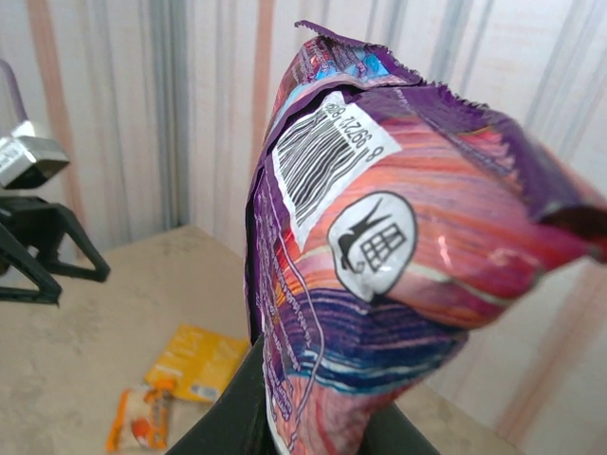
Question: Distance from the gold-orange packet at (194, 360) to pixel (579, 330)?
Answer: 22.2in.

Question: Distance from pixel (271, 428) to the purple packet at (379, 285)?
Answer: 1.4in.

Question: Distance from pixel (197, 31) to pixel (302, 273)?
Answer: 35.6in.

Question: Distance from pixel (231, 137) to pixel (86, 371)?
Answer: 21.0in.

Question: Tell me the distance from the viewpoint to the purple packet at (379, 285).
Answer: 2.1in.

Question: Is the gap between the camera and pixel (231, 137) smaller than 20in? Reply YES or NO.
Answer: NO.

